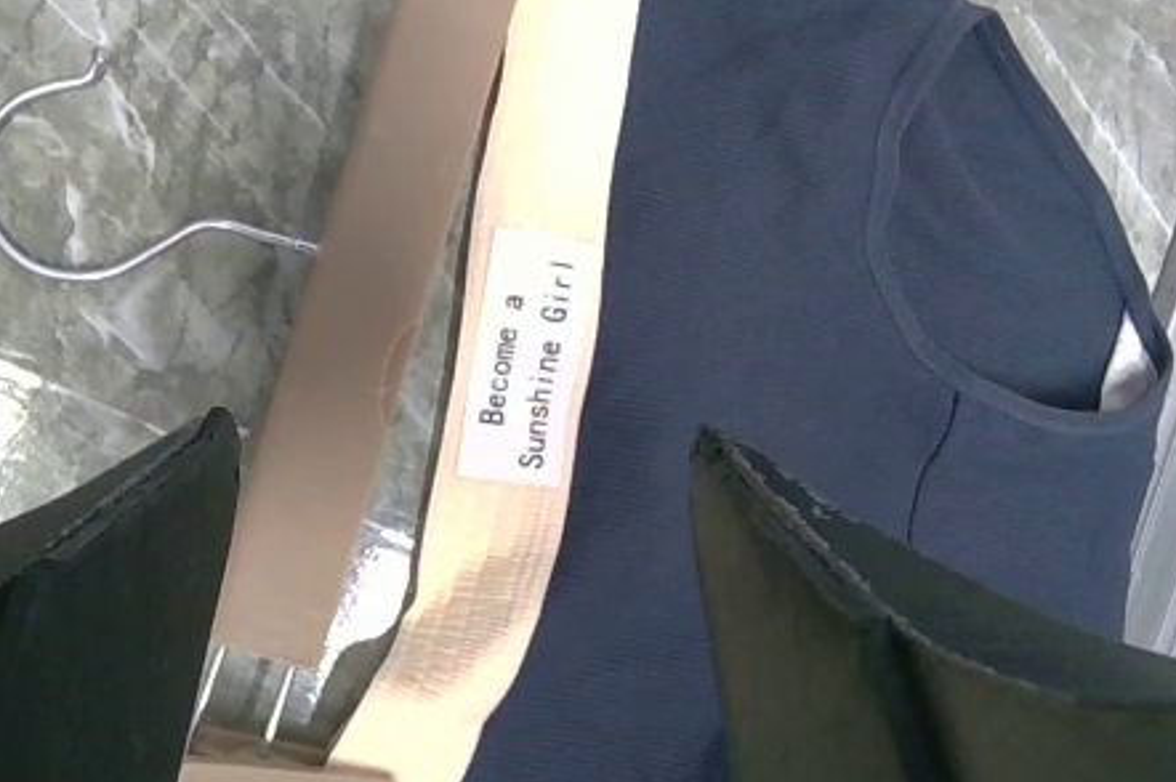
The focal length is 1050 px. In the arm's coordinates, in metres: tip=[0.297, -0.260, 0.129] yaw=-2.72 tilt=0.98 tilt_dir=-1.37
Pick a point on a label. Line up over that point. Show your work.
Label: pixel (541, 277)
Going straight down, the gripper lands at: (350, 423)
Gap right in the image ≈ 0.051 m
Gap up in the image ≈ 0.037 m
Image right, in the arm's axes = (cos(yaw), sin(yaw)) = (cos(-2.72), sin(-2.72)) = (-0.912, -0.409)
Image up, in the arm's axes = (-sin(yaw), cos(yaw)) = (0.409, -0.912)
Move = gap right · image right + gap up · image up = 0.051 · (-0.912, -0.409) + 0.037 · (0.409, -0.912) = (-0.031, -0.055) m
Target = tip + move = (0.297, -0.260) + (-0.031, -0.055) = (0.266, -0.315) m
Distance to move = √((-0.031)² + (-0.055)²) = 0.063 m
Lined up before moving (within 0.02 m)? 0.063 ≥ 0.02, so no
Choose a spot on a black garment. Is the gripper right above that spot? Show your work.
Black garment: pixel (871, 275)
Going straight down, the gripper lands at: (350, 423)
Gap right in the image ≈ 0.154 m
Gap up in the image ≈ 0.044 m
Image right, in the arm's axes = (cos(yaw), sin(yaw)) = (cos(-2.72), sin(-2.72)) = (-0.912, -0.409)
Image up, in the arm's axes = (-sin(yaw), cos(yaw)) = (0.409, -0.912)
Move = gap right · image right + gap up · image up = 0.154 · (-0.912, -0.409) + 0.044 · (0.409, -0.912) = (-0.122, -0.103) m
Target = tip + move = (0.297, -0.260) + (-0.122, -0.103) = (0.175, -0.363) m
Distance to move = √((-0.122)² + (-0.103)²) = 0.160 m
Lined up (within 0.02 m)? 0.160 ≥ 0.02, so no
